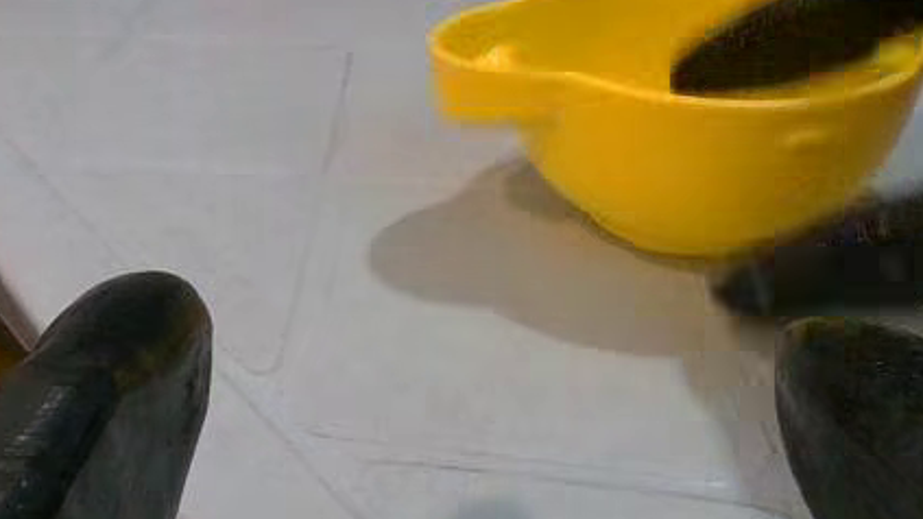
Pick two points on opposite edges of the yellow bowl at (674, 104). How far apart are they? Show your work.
Real span: about 10.7 cm
Edges: (441, 104), (913, 104)
Span in the image = 913 - 441 = 472 px
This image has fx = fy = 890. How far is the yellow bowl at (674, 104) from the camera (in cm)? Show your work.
Depth = focal length * real span / span in the image = 890 * 10.7 / 472 = 20.2 cm
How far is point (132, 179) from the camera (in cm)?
28.1
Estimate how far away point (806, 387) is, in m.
0.092
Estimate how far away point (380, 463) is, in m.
0.179
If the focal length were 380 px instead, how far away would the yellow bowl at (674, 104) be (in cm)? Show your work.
Depth = focal length * real span / span in the image = 380 * 10.7 / 472 = 8.6 cm
